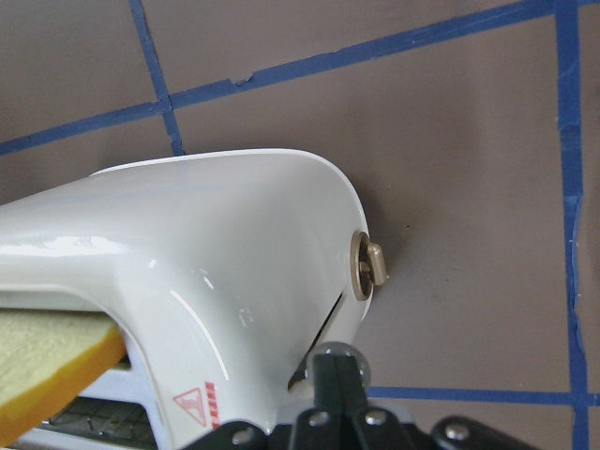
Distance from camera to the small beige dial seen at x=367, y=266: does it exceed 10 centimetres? Yep
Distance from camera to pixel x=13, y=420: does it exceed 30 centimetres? Nope
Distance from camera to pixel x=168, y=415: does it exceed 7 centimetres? Yep
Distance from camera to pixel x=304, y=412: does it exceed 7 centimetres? Yep
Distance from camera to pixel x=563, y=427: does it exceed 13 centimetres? Yep
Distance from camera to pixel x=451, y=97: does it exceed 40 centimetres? Nope
